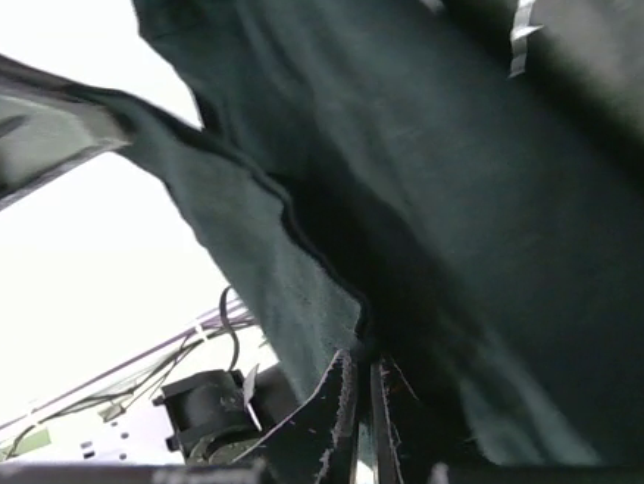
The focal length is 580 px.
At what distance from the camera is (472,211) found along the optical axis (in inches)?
3.90

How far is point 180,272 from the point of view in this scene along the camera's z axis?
32.82 inches

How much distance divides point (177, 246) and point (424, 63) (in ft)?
2.356

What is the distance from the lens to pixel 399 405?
10.0 cm

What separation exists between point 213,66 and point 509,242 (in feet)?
0.606

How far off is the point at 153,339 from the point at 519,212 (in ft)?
2.933

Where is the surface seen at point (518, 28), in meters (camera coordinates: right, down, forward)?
(0.030, -0.033, 0.089)

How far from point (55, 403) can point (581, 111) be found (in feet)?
3.084

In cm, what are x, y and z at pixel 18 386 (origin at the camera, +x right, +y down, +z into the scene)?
(-44.5, 21.3, 86.8)

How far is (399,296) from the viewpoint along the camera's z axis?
0.525 feet

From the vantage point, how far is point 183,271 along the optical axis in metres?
0.832

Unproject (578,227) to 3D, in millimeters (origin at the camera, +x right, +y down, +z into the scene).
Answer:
(38, -2, 82)

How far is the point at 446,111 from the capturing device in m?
0.101

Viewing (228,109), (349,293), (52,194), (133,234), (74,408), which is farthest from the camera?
(74,408)

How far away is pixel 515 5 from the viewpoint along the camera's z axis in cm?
8.7

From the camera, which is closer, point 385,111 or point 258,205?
point 385,111

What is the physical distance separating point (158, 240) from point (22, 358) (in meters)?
0.277

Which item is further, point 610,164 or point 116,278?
point 116,278

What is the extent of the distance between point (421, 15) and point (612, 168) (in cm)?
4.7

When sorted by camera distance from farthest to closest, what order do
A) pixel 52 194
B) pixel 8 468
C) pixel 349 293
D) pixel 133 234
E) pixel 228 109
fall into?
pixel 133 234 → pixel 52 194 → pixel 228 109 → pixel 349 293 → pixel 8 468

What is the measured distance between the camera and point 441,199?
106mm

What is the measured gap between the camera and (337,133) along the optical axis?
0.529 ft

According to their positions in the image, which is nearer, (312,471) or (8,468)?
(8,468)
